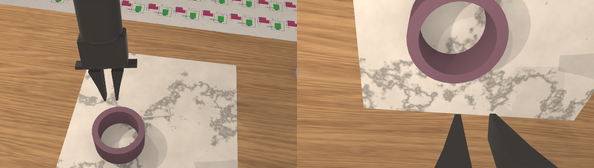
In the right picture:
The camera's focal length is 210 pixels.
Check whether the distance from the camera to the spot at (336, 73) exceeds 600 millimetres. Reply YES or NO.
NO
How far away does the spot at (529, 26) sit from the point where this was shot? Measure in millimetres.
252 millimetres
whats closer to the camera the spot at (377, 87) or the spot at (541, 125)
The spot at (377, 87)
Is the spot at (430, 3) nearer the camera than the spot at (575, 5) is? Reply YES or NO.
YES
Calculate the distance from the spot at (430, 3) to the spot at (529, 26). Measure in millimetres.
133 millimetres
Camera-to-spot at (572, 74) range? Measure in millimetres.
299 millimetres
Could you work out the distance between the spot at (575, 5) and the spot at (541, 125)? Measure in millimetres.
197 millimetres
